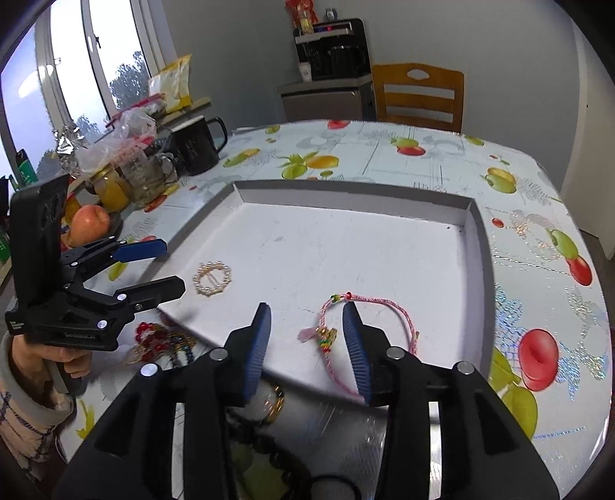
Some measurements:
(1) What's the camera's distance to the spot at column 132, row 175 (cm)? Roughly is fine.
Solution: 39 centimetres.
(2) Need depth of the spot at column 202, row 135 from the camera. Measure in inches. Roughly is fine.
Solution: 16 inches.
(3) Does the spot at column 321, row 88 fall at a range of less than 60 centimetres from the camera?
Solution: No.
